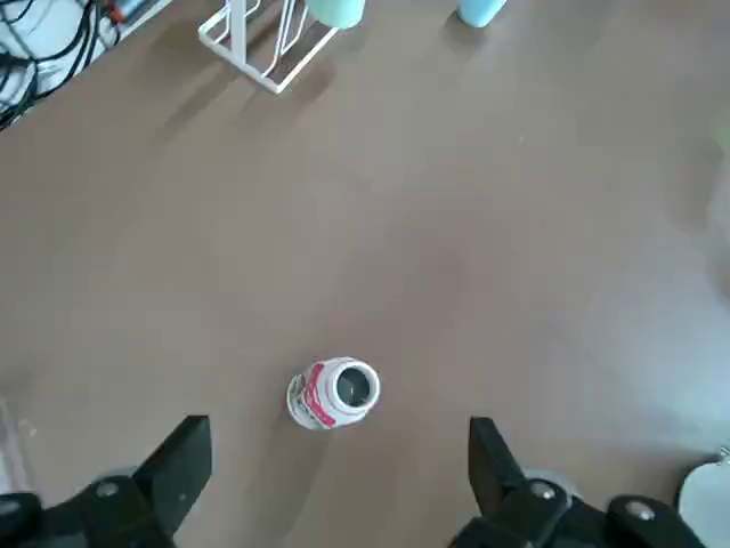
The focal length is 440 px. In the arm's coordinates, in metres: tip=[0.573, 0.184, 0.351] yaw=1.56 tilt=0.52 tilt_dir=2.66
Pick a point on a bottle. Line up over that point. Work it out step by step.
Bottle: pixel (333, 393)
Spot straight below the gripper: (283, 428)
Error right in the image ≈ 0.023 m
Error up in the image ≈ 0.024 m
Image right, in the arm's axes = (cos(yaw), sin(yaw)) = (cos(1.56), sin(1.56)) = (0.011, 1.000)
Image up, in the arm's axes = (-sin(yaw), cos(yaw)) = (-1.000, 0.011)
Move = error right × image right + error up × image up = 0.023 × (0.011, 1.000) + 0.024 × (-1.000, 0.011) = (-0.024, 0.023) m
New position = tip + move = (0.573, 0.184) + (-0.024, 0.023) = (0.549, 0.207) m
Length of the move = √((-0.024)² + 0.023²) = 0.033 m
Lined up to begin with (within 0.02 m)? 0.033 ≥ 0.02, so no
